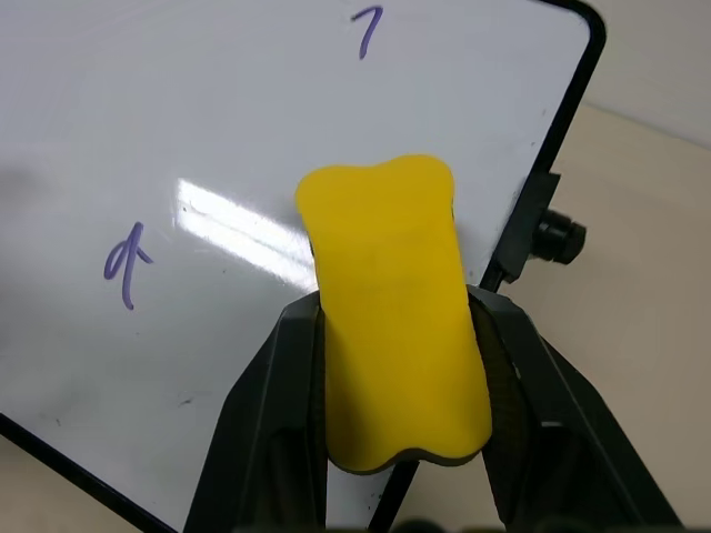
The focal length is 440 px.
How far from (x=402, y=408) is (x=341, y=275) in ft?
0.10

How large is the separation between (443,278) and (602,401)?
0.117 feet

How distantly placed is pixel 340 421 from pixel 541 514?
0.118ft

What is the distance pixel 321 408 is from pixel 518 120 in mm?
104

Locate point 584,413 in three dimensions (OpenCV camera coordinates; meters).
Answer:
(0.034, 0.022, 0.064)

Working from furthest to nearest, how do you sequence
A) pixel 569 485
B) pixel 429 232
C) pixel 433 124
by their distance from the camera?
pixel 433 124 > pixel 429 232 > pixel 569 485

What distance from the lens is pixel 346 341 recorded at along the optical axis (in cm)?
8.6

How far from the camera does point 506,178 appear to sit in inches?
4.97

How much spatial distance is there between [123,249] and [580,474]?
12.6 centimetres

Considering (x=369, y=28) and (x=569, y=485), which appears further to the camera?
(x=369, y=28)

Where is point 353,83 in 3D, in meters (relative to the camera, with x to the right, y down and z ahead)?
(0.001, -0.059, 0.141)

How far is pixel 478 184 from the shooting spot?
12.7cm

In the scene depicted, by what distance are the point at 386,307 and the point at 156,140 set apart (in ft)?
0.33

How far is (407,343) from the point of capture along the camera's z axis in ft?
0.28

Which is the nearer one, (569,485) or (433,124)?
(569,485)

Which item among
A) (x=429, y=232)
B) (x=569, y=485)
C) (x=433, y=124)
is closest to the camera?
(x=569, y=485)

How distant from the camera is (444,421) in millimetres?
80

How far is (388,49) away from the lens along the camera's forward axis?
0.469ft

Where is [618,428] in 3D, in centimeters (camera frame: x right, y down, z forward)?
(3.9, 2.4, 6.3)

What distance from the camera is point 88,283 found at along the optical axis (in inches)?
5.02

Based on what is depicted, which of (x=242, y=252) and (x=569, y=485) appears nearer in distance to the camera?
(x=569, y=485)

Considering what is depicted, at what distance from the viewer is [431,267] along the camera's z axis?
0.09 meters

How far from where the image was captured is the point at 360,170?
10.4cm
